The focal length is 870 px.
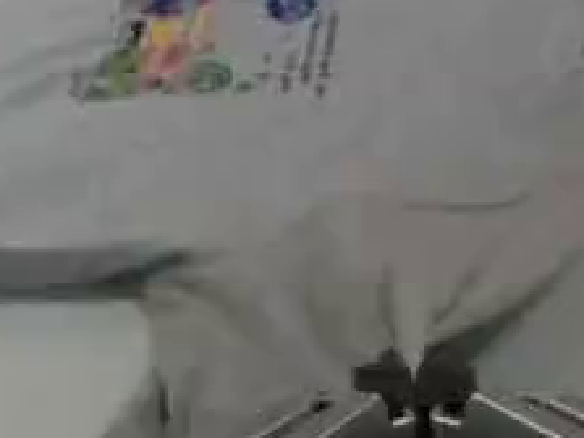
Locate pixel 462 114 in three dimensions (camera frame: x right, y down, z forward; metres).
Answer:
(0.081, -0.050, 0.405)

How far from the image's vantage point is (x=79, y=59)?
0.53 m

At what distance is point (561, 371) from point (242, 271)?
0.421ft

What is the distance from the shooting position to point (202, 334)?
1.073 ft

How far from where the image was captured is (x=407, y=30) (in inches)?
18.96

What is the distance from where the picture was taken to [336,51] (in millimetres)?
477

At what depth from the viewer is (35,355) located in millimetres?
347

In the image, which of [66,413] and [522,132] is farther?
[522,132]

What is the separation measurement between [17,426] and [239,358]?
8.2 centimetres

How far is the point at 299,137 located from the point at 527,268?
5.61 inches

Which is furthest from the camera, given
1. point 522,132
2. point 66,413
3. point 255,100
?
point 255,100

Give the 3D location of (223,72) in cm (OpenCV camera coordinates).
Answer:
(-3.6, -8.1, 48.5)

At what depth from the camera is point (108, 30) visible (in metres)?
0.56

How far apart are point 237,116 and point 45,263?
0.12 meters

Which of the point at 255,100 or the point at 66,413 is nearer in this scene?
the point at 66,413

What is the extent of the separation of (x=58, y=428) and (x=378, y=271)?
12.6 cm

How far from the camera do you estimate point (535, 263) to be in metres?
0.32

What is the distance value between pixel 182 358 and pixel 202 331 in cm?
1.3

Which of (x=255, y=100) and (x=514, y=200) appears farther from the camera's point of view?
(x=255, y=100)

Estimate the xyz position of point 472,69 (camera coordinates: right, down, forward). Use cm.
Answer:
(9.2, -7.6, 43.2)

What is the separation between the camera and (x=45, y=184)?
1.397 feet

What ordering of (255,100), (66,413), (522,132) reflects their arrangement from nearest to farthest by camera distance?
(66,413), (522,132), (255,100)

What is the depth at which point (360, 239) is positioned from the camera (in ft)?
1.12
